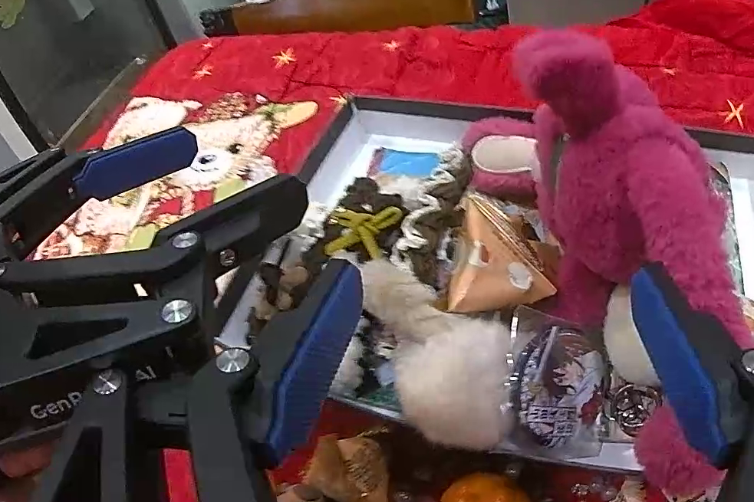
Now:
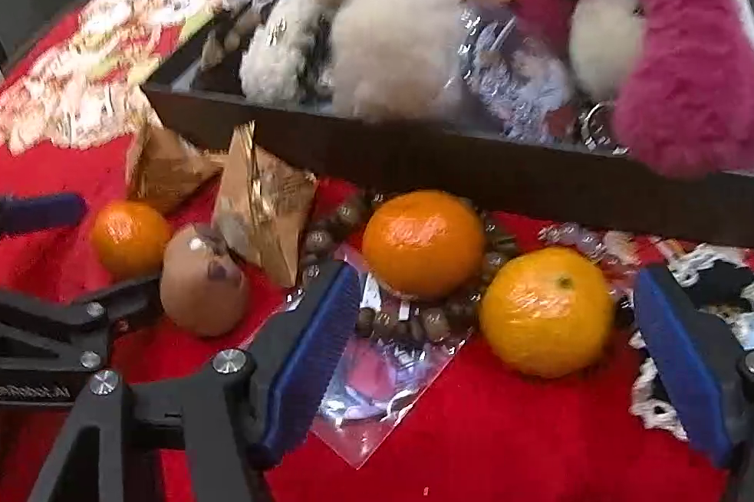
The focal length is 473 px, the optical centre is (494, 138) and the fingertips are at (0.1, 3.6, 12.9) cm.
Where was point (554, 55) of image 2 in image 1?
[589, 349]
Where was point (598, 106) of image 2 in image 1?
[626, 385]
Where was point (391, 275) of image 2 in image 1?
out of view
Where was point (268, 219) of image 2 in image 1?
[363, 495]
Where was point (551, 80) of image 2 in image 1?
[585, 377]
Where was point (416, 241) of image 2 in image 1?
out of view
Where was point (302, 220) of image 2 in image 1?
[387, 482]
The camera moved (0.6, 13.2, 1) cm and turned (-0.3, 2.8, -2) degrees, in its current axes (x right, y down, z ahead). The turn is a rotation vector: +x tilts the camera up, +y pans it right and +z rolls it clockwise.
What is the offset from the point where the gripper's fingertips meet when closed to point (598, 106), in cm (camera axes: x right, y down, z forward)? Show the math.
In image 1: (626, 385)
Lens distortion: too large to triangulate
Depth ≈ 19.0 cm
Right of the camera = (x - centre x) * depth / focal length = (598 - 494) * 19.0 / 473 = 4.2 cm
Down from the camera = (y - centre y) * depth / focal length = (106 - 138) * 19.0 / 473 = -1.3 cm
Offset = (right, down, depth) - fingertips = (4.2, -1.3, 19.0) - (0.1, 3.6, 12.9) = (4.1, -4.9, 6.1) cm
Between the fingers? no
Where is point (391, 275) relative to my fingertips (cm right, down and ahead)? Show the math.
In image 1: out of view, so can't triangulate
Depth ≈ 14.1 cm
Right of the camera ≈ -3.2 cm
Down from the camera ≈ 4.3 cm
Offset = (right, down, depth) - fingertips = (-3.2, 4.3, 14.1) - (0.1, 3.6, 12.9) = (-3.3, 0.7, 1.2) cm
Between the fingers? maybe
